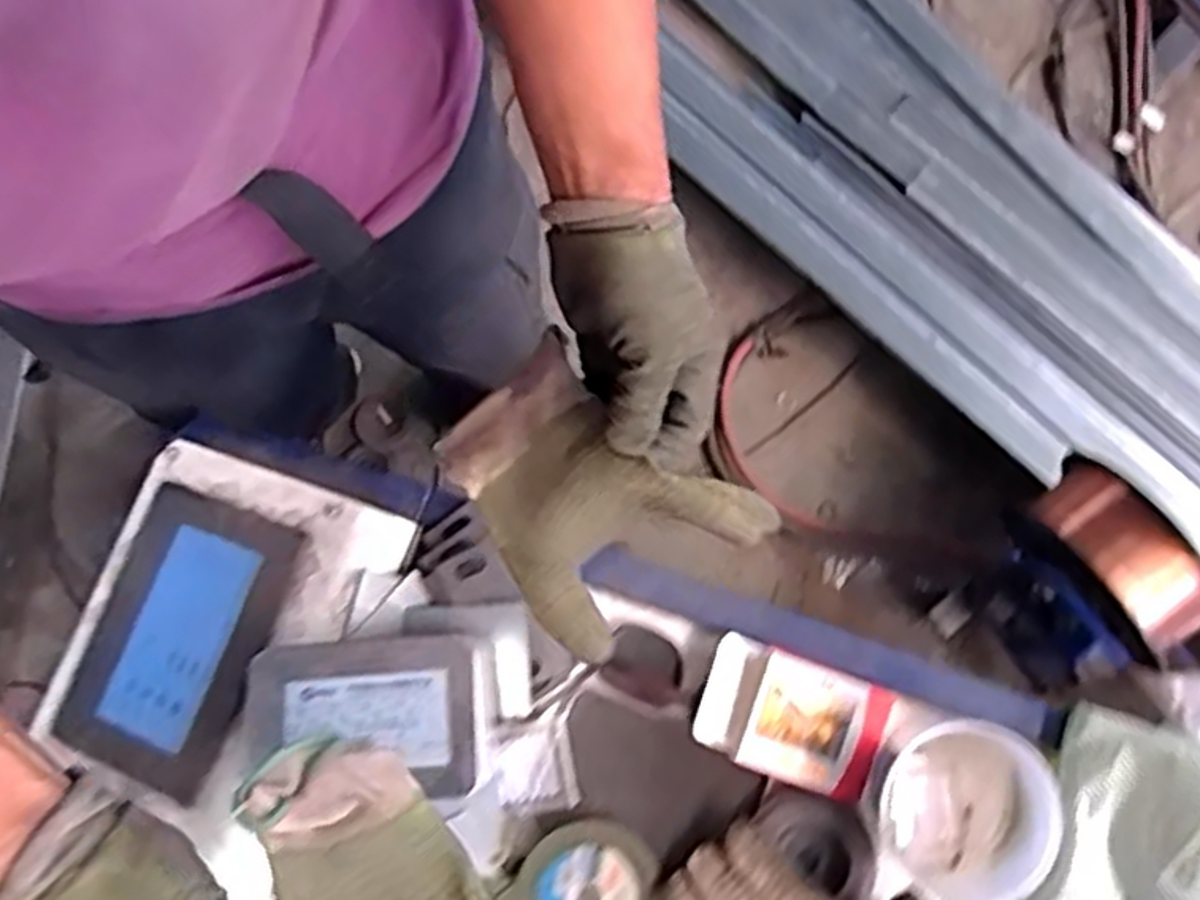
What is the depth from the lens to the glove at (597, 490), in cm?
59.6
